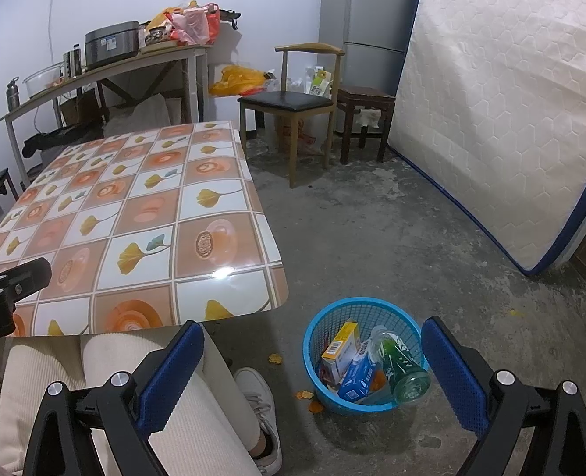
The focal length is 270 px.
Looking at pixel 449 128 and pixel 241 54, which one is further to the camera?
pixel 241 54

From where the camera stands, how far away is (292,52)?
6.409 ft

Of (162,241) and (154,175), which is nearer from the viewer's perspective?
(162,241)

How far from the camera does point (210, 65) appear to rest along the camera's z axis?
74.72 inches

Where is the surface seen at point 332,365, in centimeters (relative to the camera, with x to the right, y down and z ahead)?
(7.3, 24.0, 46.6)

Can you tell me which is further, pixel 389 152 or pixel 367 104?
pixel 389 152

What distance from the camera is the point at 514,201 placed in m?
0.909

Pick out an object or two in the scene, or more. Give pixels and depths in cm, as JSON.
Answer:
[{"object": "filled basket", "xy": [313, 331], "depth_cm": 50.6}]

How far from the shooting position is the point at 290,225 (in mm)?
1095

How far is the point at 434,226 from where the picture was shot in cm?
112.4

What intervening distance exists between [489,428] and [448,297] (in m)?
0.920

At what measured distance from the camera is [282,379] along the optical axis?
2.004ft

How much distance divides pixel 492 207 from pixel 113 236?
55.38 inches

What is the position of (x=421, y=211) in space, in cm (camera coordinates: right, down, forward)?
(62.3, -13.1, 120.9)

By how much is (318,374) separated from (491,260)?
948 mm

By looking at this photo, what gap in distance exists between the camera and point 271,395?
1.780ft

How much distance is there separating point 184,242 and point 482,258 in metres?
1.157

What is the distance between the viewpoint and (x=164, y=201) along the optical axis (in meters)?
0.365
